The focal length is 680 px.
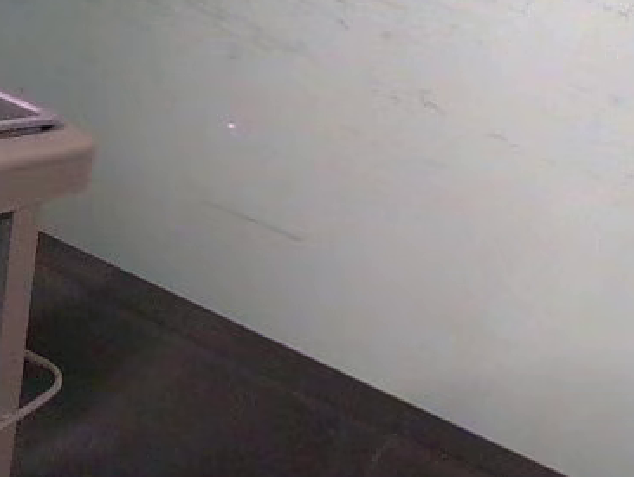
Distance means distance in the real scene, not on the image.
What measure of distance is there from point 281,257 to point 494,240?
0.24 metres

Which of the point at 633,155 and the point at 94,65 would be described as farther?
the point at 94,65

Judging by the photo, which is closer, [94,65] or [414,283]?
[414,283]

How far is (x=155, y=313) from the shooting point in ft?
1.43

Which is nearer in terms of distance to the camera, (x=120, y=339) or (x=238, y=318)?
(x=120, y=339)

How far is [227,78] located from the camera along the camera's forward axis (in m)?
0.74

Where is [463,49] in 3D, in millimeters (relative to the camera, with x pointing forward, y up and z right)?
(654, 175, 137)

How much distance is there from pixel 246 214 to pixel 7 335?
0.59 metres

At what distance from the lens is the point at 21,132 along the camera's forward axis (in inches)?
6.98

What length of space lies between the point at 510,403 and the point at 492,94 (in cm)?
32.7

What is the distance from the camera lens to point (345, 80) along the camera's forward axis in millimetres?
698

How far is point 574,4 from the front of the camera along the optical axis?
0.61 m

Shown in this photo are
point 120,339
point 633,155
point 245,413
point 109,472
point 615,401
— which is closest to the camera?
point 109,472

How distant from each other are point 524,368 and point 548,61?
30.9 cm

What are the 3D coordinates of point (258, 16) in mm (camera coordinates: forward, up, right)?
(712, 221, -58)

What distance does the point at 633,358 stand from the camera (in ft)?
2.20

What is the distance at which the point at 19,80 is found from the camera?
2.714 ft

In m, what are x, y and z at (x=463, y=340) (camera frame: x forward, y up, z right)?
(0.726, -0.111, 0.158)

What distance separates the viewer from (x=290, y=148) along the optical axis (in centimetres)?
73.5

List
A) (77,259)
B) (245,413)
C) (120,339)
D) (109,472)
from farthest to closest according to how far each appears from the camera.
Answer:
(77,259) → (120,339) → (245,413) → (109,472)

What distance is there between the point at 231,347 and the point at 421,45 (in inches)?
14.98

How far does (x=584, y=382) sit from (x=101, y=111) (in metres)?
0.61

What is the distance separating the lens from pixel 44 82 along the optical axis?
2.679 feet
